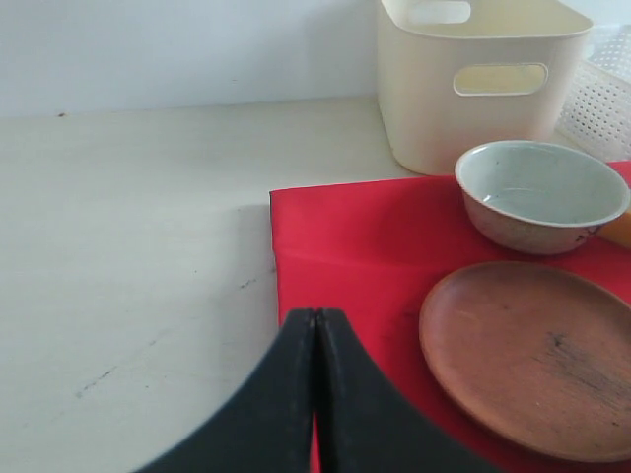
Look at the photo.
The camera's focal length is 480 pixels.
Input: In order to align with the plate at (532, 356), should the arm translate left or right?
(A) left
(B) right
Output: B
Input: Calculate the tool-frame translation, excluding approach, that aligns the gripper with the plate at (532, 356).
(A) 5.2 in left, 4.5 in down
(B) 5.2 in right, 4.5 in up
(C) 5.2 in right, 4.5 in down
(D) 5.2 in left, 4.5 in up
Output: C
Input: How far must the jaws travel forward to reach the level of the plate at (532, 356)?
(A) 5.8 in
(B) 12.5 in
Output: A
